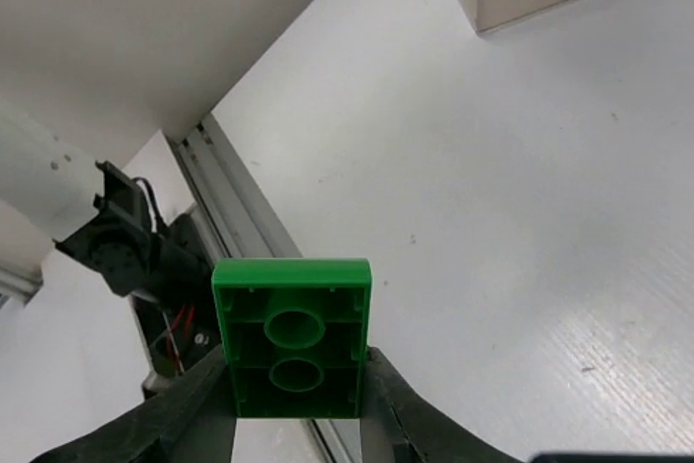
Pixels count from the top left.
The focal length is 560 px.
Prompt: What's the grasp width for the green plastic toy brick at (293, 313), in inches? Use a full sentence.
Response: Edge to edge, the green plastic toy brick at (293, 313) spans 1.3 inches.

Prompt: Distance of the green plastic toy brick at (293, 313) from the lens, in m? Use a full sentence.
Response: From the viewpoint of this photo, the green plastic toy brick at (293, 313) is 0.131 meters away.

